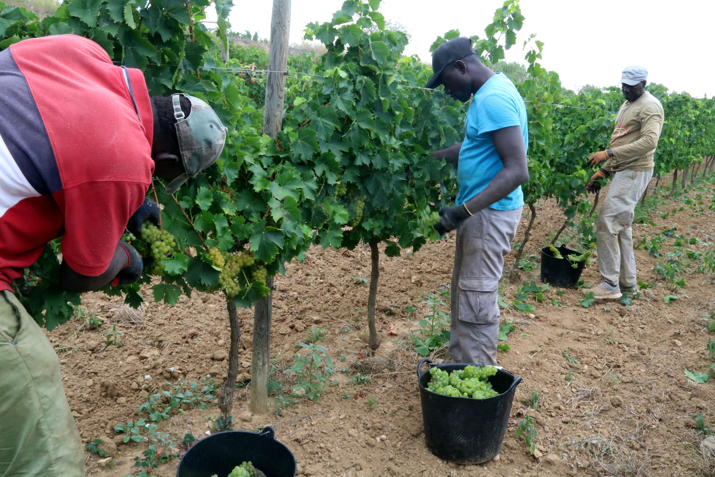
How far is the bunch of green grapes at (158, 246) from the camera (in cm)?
214.6
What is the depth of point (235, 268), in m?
2.502
